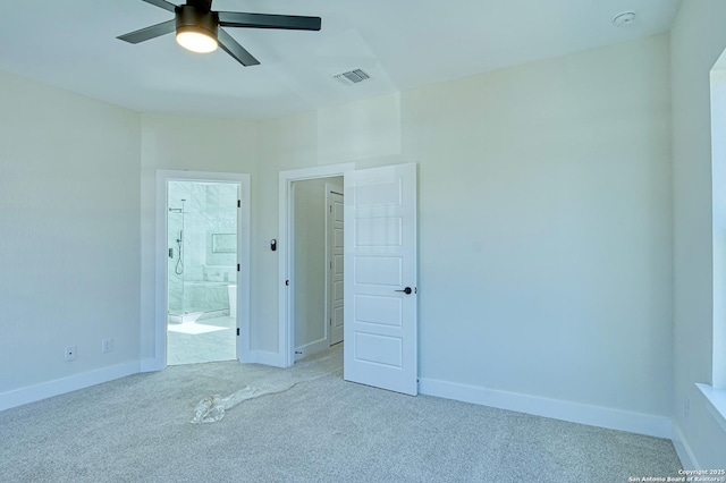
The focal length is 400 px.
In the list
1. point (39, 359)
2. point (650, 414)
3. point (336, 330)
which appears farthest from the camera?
point (336, 330)

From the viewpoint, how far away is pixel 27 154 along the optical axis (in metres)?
3.42

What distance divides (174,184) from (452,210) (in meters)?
5.70

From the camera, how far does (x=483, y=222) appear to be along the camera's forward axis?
10.9 feet

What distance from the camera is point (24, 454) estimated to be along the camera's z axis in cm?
251

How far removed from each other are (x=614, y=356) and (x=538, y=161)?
1.52 meters

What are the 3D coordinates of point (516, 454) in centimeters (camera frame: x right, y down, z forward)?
(96, 132, 249)

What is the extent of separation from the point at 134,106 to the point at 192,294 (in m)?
4.27

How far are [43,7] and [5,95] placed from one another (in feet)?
4.44

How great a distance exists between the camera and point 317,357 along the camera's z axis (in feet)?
15.6

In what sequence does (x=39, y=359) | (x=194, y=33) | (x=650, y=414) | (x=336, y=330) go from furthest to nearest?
(x=336, y=330) > (x=39, y=359) > (x=650, y=414) > (x=194, y=33)

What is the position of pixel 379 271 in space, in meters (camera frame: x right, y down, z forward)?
(0.15, 0.28, 3.76)

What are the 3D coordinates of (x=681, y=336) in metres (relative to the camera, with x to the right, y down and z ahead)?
(1.98, 0.59, 2.50)

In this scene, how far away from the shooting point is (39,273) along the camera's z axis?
11.5 ft

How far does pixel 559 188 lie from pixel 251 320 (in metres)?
3.43

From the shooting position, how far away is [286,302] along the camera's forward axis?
4438 mm

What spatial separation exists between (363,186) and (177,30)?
6.88 ft

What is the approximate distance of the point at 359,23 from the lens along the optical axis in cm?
260

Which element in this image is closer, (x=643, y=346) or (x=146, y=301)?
(x=643, y=346)

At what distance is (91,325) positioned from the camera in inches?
153

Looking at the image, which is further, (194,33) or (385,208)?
(385,208)

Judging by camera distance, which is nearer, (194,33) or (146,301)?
(194,33)

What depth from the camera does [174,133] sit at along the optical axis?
4387 millimetres
